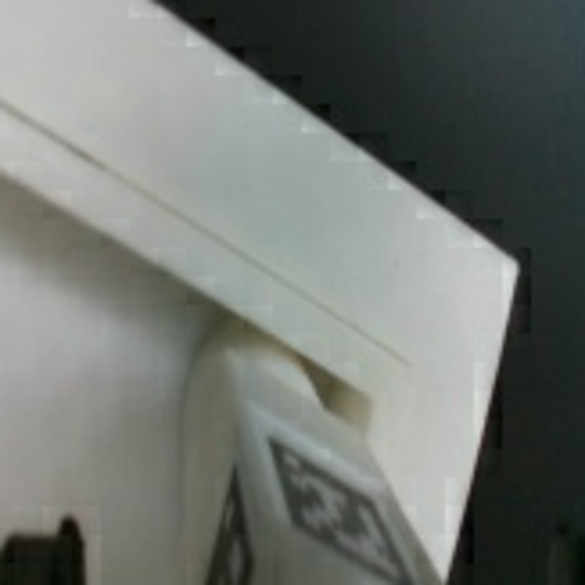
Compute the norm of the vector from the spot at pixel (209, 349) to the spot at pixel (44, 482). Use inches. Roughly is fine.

As the crow flies, the spot at pixel (209, 349) to the spot at pixel (44, 482) is 2 in.

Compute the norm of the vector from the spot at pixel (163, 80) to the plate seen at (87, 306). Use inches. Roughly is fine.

As the crow flies, the spot at pixel (163, 80) to the plate seen at (87, 306) is 2 in.

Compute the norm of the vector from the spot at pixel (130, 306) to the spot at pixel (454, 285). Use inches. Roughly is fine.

As the crow flies, the spot at pixel (130, 306) to the spot at pixel (454, 285) is 3 in.

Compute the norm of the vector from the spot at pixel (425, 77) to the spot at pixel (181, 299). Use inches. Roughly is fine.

As the crow flies, the spot at pixel (425, 77) to the spot at pixel (181, 299) is 3 in.

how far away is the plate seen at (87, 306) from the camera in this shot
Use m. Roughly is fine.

From the lens, the plate seen at (87, 306) is about 0.14 m away.

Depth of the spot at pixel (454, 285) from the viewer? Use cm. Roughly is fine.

From the lens, the spot at pixel (454, 285) is about 12 cm away.

